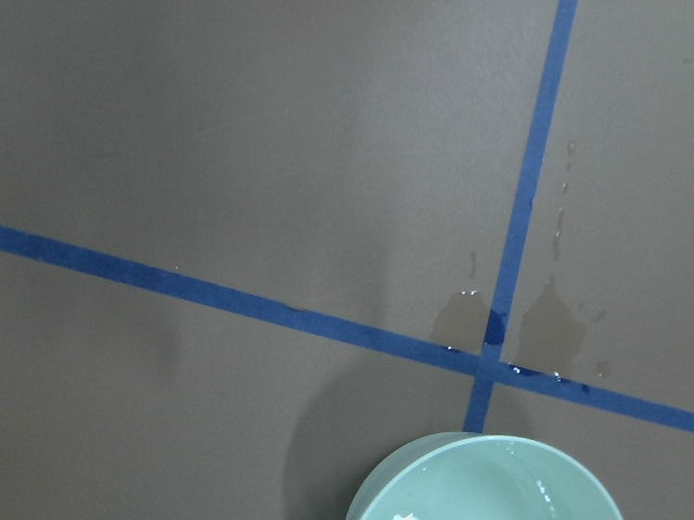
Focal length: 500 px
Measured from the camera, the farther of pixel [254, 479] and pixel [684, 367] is pixel [684, 367].
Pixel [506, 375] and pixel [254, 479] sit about 123 mm from each other.
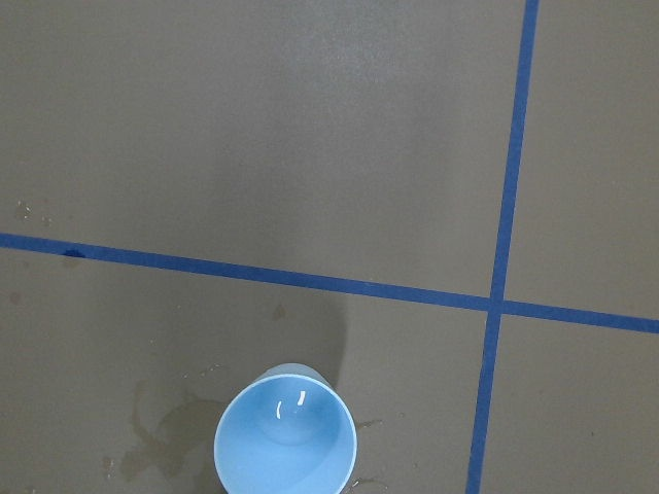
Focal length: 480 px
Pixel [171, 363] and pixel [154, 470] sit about 75 mm from each other.
